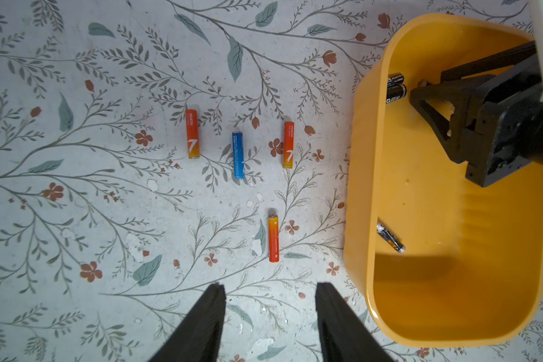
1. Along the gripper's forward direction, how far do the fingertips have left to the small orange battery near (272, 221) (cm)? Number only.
10.0
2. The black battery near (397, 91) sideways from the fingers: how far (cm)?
right 12.6
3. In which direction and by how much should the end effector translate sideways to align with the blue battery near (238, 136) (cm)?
left 3.7
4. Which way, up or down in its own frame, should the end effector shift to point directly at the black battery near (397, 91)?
up
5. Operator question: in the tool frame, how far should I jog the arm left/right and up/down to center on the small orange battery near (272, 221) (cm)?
left 0.4, then down 3.9
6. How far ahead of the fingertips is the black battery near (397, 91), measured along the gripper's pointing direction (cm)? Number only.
16.5
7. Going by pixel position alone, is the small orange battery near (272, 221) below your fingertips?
no
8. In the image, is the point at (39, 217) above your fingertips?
yes
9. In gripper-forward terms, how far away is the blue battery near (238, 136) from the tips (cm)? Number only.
13.1
